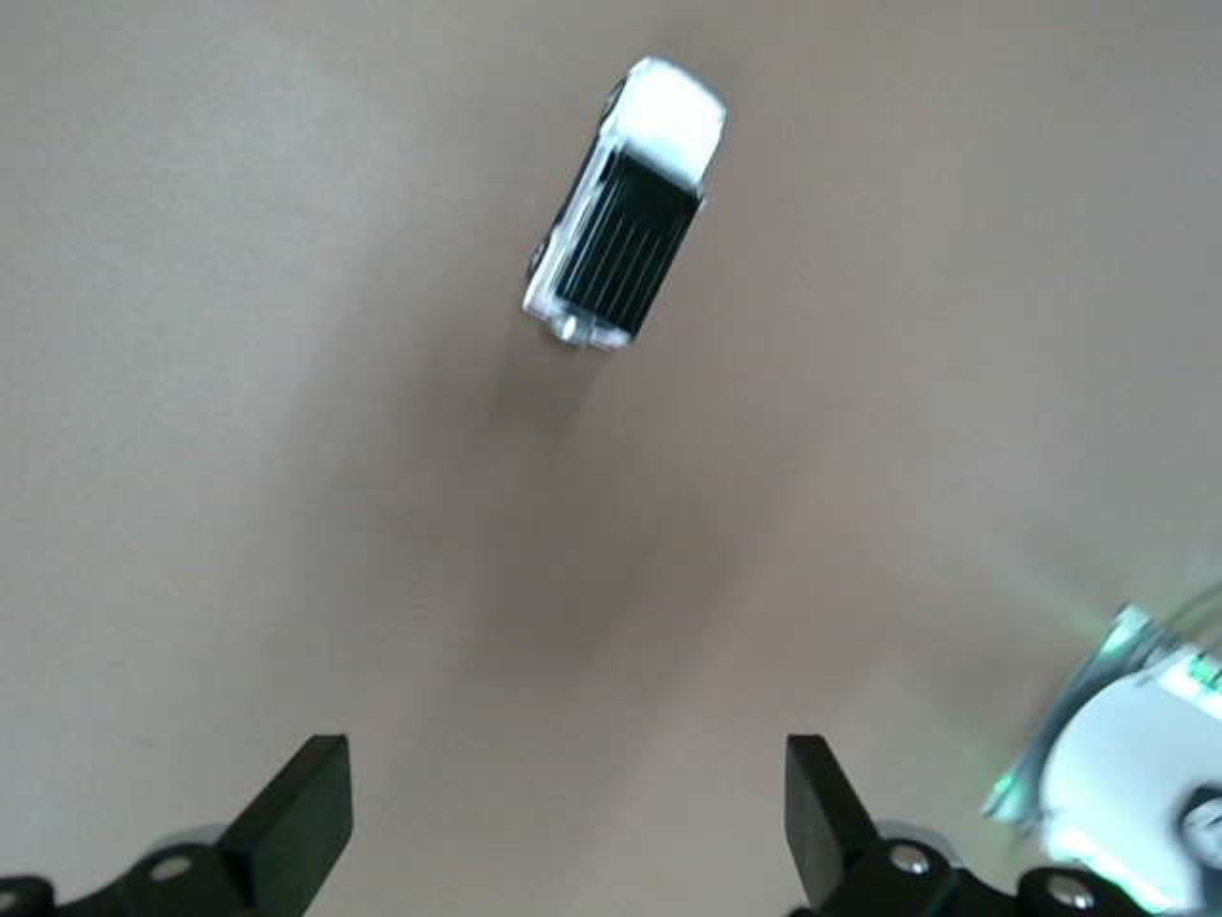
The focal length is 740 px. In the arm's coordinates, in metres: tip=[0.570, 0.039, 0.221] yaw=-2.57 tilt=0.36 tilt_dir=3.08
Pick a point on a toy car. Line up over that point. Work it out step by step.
Toy car: pixel (600, 266)
Spot straight below the gripper: (463, 465)
Gap right in the picture: about 0.067 m
Gap up in the picture: about 0.095 m
Picture right, in the arm's axes = (cos(yaw), sin(yaw)) = (cos(-2.57), sin(-2.57)) = (-0.841, -0.541)
Picture up, in the arm's axes = (-sin(yaw), cos(yaw)) = (0.541, -0.841)
Move = gap right * picture right + gap up * picture up = 0.067 * (-0.841, -0.541) + 0.095 * (0.541, -0.841) = (-0.005, -0.116) m
Goal = tip + move = (0.570, 0.039) + (-0.005, -0.116) = (0.565, -0.077) m
Length of the move = sqrt((-0.005)^2 + (-0.116)^2) = 0.116 m
Lined up before the move (within 0.02 m)? 0.116 >= 0.02, so no
